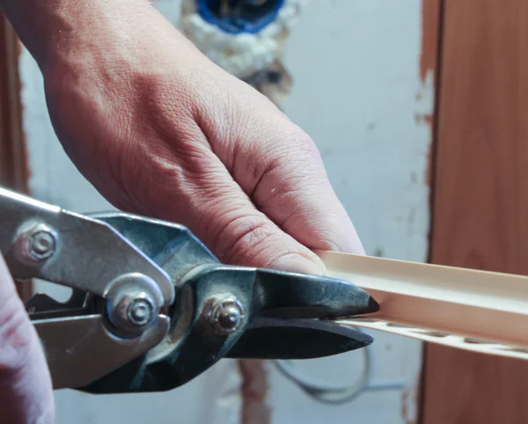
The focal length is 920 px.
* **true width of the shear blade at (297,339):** 1.7 cm
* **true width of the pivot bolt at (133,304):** 2.6 cm
